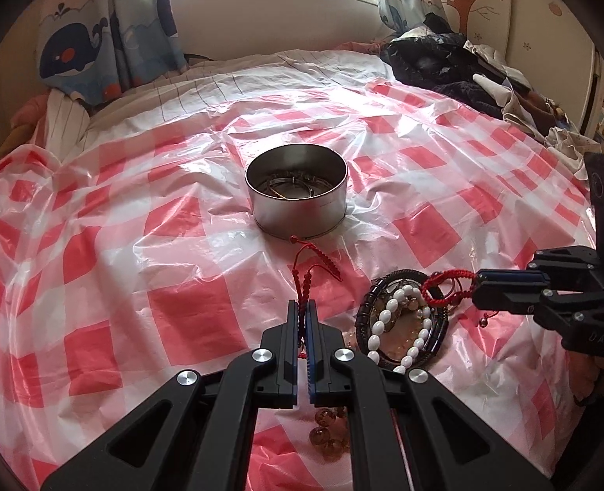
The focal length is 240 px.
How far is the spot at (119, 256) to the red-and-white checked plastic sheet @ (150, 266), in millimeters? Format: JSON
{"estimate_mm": 34}
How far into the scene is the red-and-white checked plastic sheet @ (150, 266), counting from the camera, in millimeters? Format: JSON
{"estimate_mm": 151}
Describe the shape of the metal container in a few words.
Short, open-topped cylinder
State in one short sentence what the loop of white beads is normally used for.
It is normally worn around the wrist as jewellery.
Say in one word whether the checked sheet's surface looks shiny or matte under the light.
Shiny
